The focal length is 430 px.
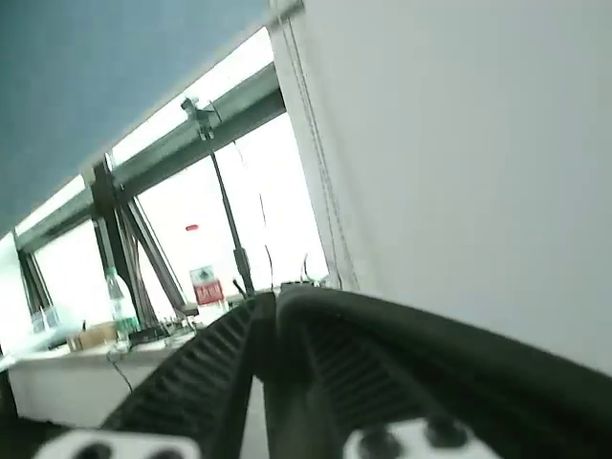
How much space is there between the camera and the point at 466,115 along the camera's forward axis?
20.23 inches

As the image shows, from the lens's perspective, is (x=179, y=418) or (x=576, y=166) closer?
(x=179, y=418)

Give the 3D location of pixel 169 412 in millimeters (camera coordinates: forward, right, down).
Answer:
(84, -25, 36)

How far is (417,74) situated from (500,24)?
0.332 feet

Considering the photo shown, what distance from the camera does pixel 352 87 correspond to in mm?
587

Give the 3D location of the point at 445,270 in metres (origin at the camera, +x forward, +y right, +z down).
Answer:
(0.547, 0.185, 0.058)

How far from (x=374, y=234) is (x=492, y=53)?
257 mm

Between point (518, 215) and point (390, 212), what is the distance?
15.1 centimetres

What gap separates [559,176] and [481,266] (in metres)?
0.13

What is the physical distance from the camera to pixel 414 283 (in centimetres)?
57.0

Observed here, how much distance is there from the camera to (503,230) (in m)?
0.51

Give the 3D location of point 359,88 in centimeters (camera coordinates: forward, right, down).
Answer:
(58.2, 8.2, -18.1)

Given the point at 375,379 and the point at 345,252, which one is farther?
the point at 345,252

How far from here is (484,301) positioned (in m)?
0.53

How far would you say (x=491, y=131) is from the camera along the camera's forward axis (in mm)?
501

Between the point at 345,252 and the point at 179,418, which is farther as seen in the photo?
the point at 345,252

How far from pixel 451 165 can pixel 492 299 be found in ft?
0.55

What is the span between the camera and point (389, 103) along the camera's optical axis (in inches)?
22.11

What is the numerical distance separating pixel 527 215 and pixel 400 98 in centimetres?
20.6

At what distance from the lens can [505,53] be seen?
0.48 m

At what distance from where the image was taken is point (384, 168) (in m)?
0.57
